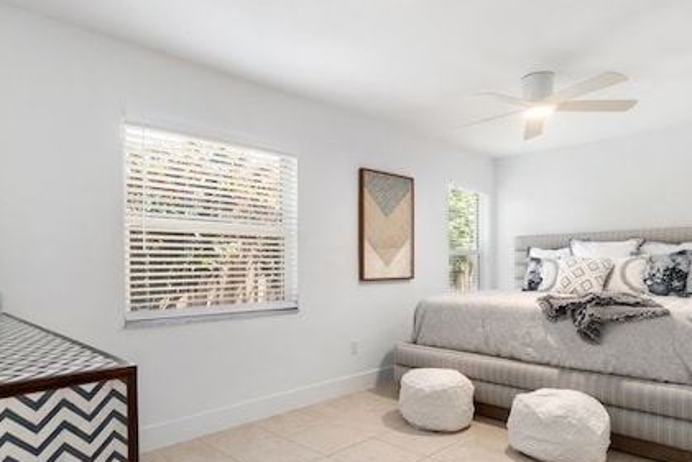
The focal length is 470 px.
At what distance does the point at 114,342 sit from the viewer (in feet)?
8.37

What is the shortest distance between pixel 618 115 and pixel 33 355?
15.1ft

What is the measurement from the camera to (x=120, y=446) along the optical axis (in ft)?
3.06

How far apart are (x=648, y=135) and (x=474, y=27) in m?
3.10

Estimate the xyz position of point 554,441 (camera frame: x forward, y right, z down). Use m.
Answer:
(2.44, 1.09, 1.11)

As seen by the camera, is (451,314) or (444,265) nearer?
(451,314)

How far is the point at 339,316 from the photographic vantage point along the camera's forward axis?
12.7 ft

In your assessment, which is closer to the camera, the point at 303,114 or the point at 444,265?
the point at 303,114

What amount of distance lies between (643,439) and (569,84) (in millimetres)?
2365

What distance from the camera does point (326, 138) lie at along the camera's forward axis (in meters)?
3.88

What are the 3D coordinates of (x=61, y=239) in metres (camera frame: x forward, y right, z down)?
(2.41, -1.50, 0.05)

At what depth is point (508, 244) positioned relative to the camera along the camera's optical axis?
5.76 meters

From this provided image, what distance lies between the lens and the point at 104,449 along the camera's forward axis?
913mm

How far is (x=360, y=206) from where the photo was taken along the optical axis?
4089 millimetres

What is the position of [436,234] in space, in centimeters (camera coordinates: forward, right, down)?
(496, 93, 5)

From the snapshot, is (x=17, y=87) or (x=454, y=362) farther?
(x=454, y=362)

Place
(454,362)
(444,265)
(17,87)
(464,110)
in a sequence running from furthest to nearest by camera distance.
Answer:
(444,265) > (464,110) > (454,362) > (17,87)

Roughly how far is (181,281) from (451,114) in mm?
2661

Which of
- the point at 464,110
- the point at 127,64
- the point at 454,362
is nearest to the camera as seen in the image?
the point at 127,64

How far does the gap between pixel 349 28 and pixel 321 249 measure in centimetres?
167

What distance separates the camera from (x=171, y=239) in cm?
289

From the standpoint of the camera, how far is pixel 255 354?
322cm

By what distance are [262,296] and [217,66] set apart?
1.58 meters
